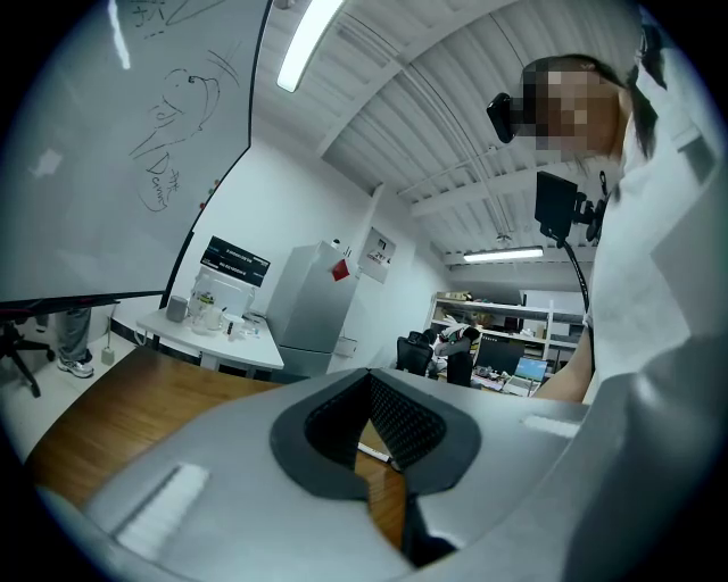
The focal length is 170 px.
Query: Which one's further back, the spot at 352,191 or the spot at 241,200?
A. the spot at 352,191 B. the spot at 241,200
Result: A. the spot at 352,191
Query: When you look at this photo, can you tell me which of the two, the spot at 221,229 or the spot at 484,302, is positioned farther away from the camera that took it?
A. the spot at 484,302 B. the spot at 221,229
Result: A. the spot at 484,302
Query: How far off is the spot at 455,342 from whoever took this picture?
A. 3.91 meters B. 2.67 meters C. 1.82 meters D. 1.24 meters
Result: D. 1.24 meters
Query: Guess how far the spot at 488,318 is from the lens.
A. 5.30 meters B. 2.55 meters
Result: B. 2.55 meters
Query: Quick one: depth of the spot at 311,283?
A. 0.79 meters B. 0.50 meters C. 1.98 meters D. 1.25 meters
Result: D. 1.25 meters
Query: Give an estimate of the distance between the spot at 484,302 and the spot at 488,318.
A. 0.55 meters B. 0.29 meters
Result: B. 0.29 meters
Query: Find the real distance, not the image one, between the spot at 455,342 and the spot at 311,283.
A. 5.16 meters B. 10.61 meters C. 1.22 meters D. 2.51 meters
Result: C. 1.22 meters
